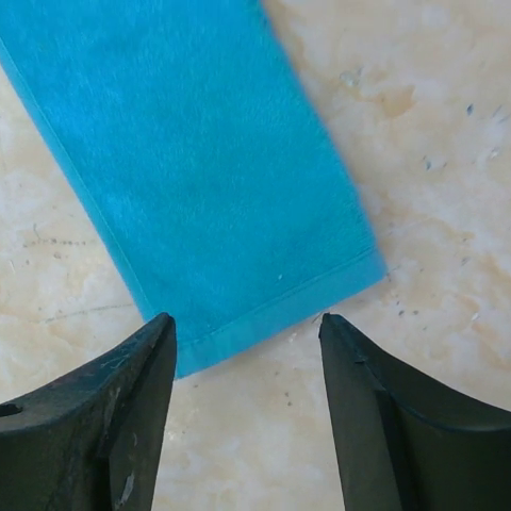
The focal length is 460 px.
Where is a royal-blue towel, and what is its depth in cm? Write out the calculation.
Location: (154, 82)
Opposite edges: (77, 192), (294, 75)
Apparent span = √((294 - 77)² + (192 - 75)²) = 247 px
Actual span ≈ 12.0 cm
Depth = focal length · actual span / apparent span = 460 · 12.0 / 247 = 22.3 cm
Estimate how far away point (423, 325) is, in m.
0.242
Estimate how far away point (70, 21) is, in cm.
21.8
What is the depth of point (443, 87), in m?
0.230
